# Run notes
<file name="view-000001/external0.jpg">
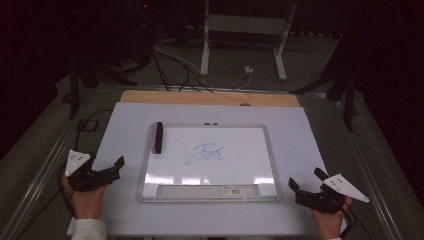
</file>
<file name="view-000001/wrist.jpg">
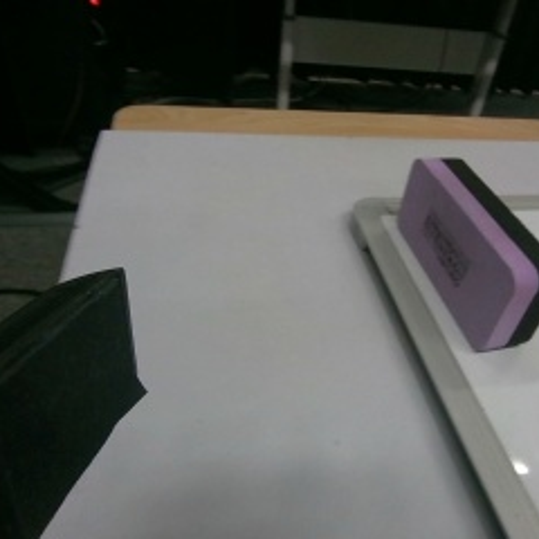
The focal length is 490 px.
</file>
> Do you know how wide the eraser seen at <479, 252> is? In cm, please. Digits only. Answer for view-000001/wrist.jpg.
6
